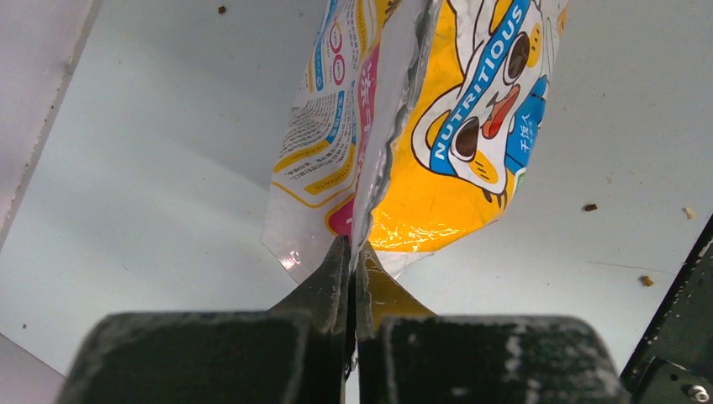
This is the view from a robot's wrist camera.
Need depth of the point at (176, 98) from the camera. (Unit: inches)
Approx. 16.9 inches
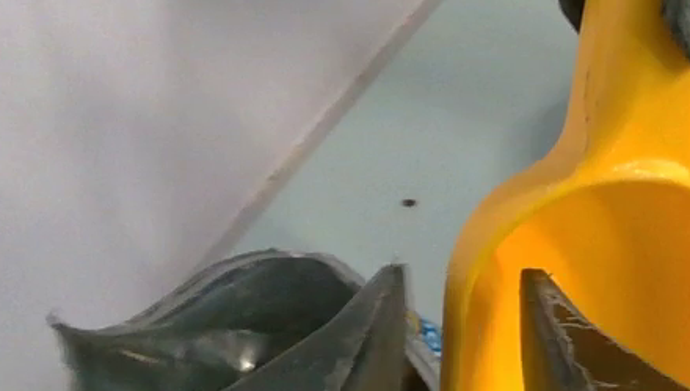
Need depth of the point at (552, 3) from the camera. (Unit: inches)
Approx. 25.0 inches
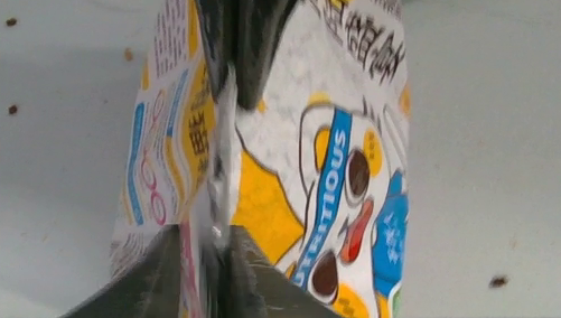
Need depth of the point at (0, 245) from the camera. (Unit: inches)
Approx. 16.4 inches
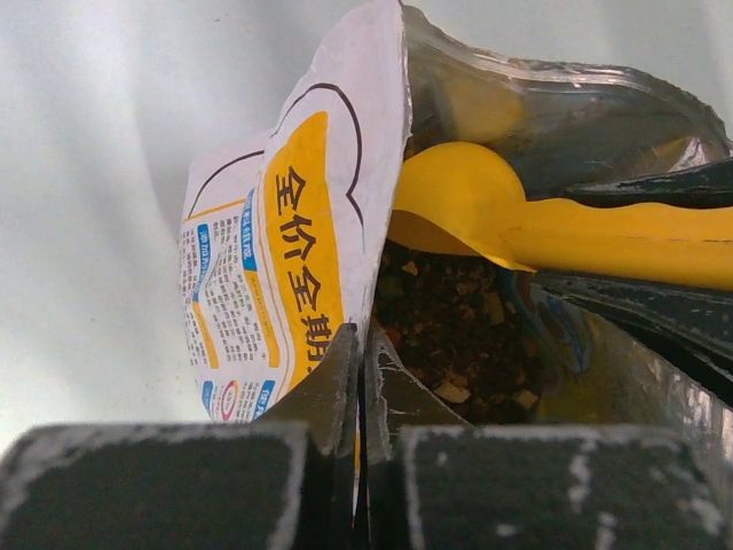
Need depth of the point at (533, 359) from the camera. (Unit: inches)
Approx. 11.7 inches
